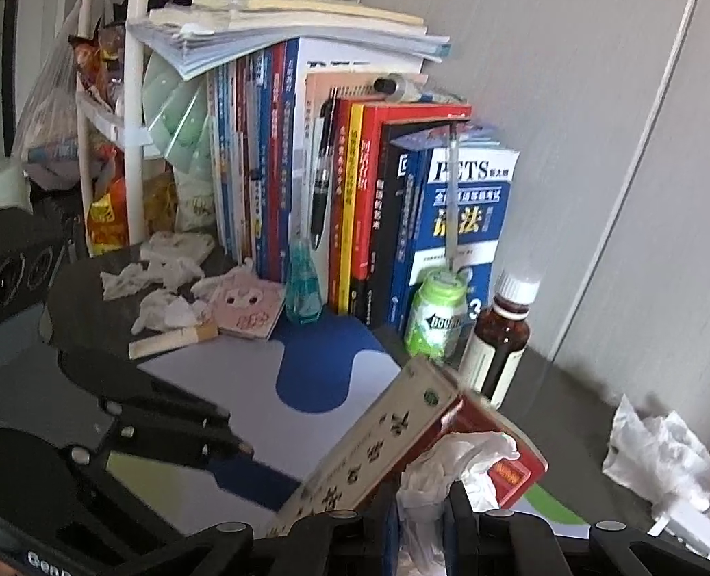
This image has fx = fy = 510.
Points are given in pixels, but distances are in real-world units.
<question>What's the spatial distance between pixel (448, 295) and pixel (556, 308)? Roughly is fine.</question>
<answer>Around 5 inches.</answer>
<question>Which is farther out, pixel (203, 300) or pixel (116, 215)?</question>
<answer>Pixel (116, 215).</answer>
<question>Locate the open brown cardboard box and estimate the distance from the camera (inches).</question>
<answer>Not in view.</answer>
